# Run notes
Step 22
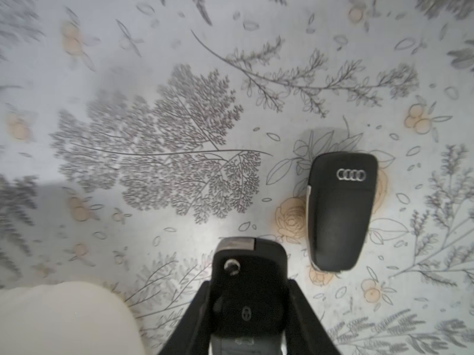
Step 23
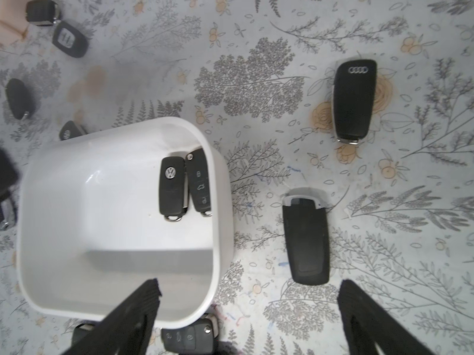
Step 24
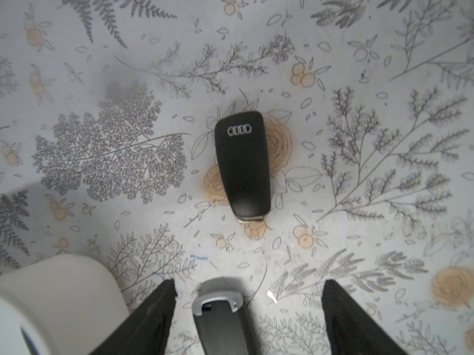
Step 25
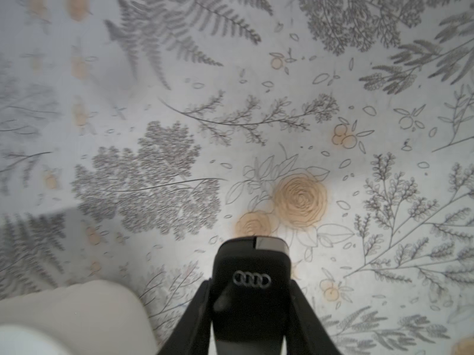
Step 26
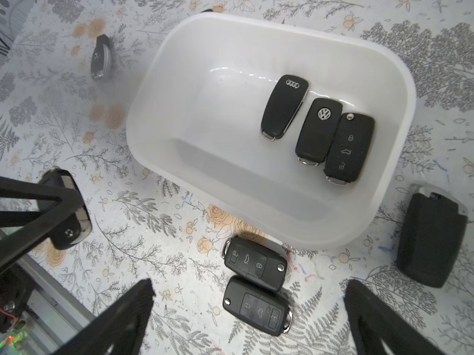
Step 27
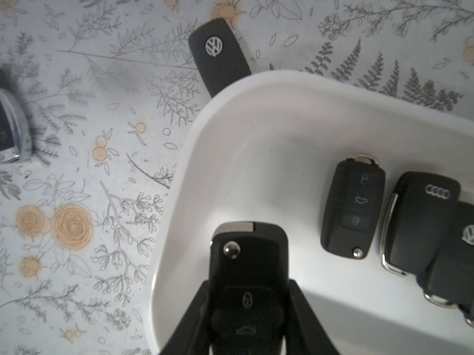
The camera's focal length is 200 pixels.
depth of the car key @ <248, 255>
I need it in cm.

7.9

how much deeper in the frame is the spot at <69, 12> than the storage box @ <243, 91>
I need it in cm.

8.0

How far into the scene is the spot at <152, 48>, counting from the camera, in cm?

16.6

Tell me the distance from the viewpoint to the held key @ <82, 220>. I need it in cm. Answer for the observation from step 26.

18.0

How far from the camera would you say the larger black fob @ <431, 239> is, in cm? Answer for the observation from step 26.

15.7

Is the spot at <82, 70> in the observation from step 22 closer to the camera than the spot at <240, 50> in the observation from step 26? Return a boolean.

True

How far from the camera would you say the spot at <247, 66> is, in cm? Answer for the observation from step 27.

14.2

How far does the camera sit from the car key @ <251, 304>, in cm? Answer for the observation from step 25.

8.1

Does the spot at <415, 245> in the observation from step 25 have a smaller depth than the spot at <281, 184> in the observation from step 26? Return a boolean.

True

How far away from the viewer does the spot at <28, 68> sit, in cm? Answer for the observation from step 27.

18.2

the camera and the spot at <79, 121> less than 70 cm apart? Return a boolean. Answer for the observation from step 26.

True

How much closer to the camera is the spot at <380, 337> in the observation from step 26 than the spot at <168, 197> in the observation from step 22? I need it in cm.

6.4

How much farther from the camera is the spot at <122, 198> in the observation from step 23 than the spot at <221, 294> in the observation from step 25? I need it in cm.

19.0

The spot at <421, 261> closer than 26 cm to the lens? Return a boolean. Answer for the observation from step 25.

True

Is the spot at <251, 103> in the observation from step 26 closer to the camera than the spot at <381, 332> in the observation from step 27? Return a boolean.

False

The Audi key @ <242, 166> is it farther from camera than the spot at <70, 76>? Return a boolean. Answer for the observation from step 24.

False

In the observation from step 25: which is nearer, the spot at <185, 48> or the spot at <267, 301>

spot at <267, 301>

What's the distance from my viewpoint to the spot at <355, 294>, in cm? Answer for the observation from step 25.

14.5

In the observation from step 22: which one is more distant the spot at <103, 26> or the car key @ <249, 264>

spot at <103, 26>

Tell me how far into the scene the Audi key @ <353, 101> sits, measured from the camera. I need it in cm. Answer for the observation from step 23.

17.1

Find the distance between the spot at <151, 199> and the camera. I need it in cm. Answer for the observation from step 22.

13.3

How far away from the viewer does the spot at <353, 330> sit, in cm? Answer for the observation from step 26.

8.6

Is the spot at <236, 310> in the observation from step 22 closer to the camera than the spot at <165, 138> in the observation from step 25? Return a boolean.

True

